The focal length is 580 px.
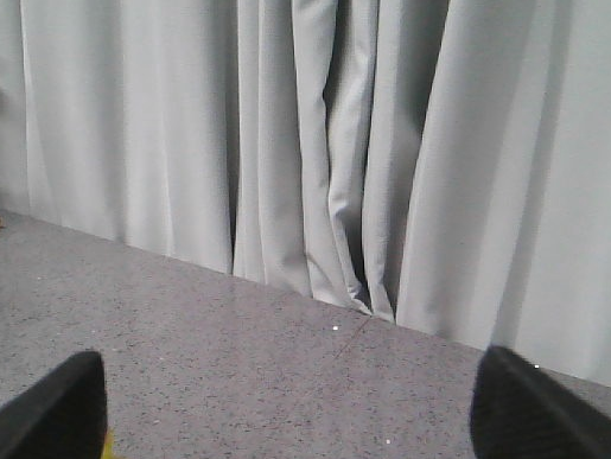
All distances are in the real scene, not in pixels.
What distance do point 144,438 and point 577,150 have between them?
1.568 feet

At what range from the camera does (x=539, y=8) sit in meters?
0.55

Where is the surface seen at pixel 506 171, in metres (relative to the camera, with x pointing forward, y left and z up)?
(0.601, -0.205, 0.060)

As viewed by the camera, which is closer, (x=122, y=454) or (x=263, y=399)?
(x=122, y=454)

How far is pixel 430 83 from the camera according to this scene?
1.950ft

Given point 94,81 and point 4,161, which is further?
point 4,161

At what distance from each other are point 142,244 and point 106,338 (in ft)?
0.80

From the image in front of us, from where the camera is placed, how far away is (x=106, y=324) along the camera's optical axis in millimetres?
652

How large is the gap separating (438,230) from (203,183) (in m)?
0.31

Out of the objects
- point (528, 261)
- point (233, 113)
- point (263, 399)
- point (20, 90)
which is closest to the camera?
point (263, 399)

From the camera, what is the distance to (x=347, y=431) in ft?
1.67

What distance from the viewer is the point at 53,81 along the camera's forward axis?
0.80 meters

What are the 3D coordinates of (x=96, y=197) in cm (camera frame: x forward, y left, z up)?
(85.3, 30.7, 4.7)

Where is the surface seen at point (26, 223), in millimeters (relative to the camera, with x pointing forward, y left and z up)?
(910, 436, 9)

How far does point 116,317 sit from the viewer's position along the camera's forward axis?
0.67m

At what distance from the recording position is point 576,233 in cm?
58.6

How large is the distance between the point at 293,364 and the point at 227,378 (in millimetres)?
71

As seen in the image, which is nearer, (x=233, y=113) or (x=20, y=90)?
(x=233, y=113)

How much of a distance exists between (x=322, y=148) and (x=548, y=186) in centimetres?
23.6

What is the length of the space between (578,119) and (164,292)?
50.1 centimetres

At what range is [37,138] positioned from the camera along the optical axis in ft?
2.80

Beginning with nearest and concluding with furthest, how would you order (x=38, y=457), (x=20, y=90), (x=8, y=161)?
(x=38, y=457) → (x=20, y=90) → (x=8, y=161)

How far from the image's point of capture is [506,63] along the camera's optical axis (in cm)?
56.5
